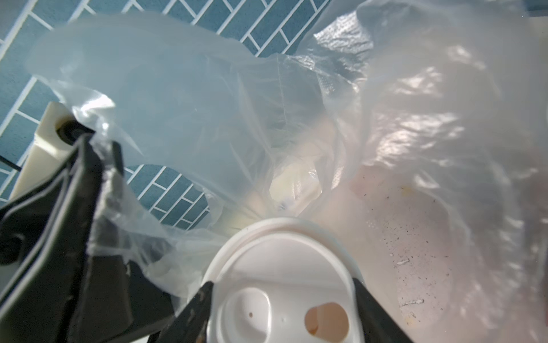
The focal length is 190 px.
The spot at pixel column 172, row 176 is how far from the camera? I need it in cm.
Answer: approximately 50.3 centimetres
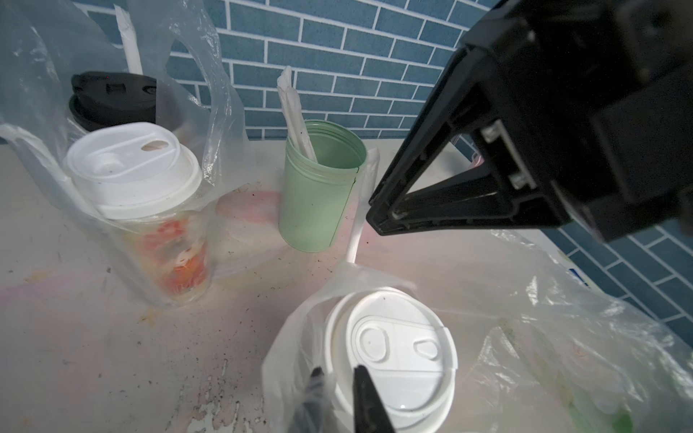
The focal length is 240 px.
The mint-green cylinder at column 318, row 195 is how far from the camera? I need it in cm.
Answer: approximately 32.1 centimetres
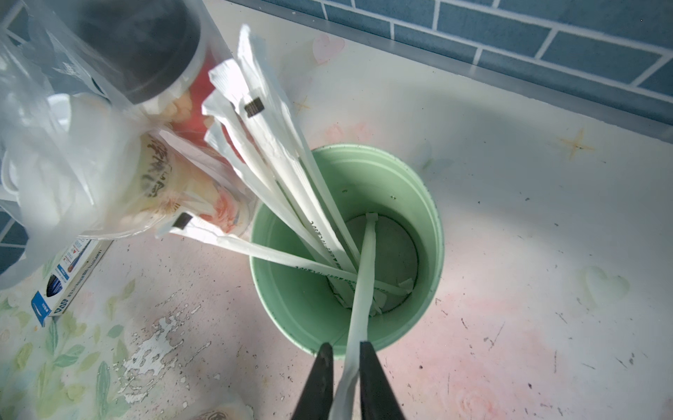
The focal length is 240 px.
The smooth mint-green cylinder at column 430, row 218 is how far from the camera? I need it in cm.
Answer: approximately 12.7 centimetres
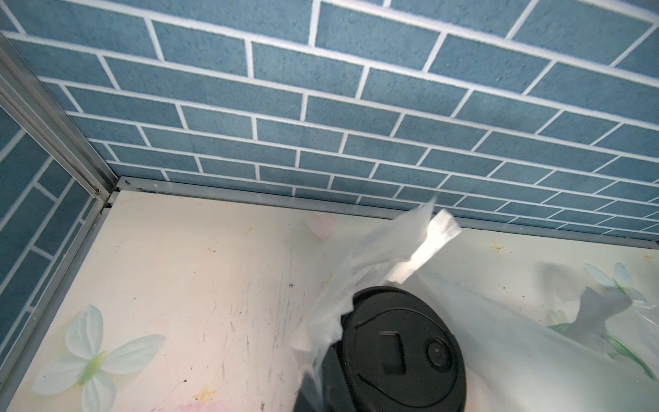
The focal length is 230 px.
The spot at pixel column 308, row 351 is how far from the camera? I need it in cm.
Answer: approximately 10.2 centimetres
